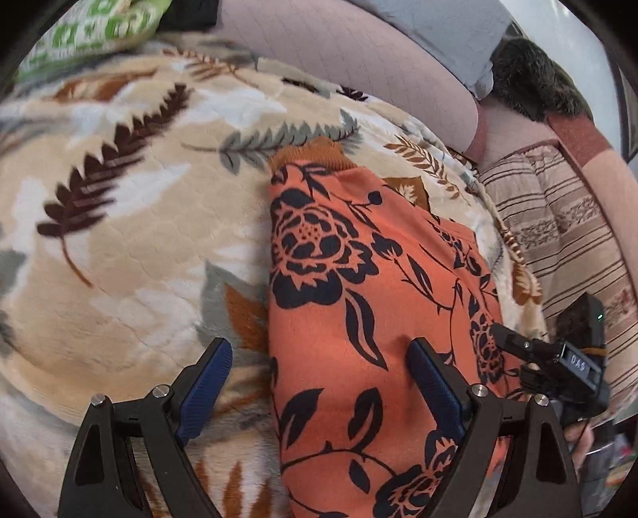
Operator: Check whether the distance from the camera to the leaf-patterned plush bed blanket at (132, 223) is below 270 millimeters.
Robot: Yes.
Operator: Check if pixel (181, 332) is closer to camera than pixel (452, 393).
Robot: No.
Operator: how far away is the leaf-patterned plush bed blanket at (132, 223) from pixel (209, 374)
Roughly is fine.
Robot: 106 millimeters.
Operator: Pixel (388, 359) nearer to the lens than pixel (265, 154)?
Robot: Yes.
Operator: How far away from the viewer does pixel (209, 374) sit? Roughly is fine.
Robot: 87 millimeters.
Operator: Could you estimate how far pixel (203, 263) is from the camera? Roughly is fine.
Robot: 134 millimeters.
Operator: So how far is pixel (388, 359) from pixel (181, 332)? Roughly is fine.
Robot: 103 millimeters.
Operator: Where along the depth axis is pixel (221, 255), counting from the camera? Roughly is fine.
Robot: 143 millimeters.
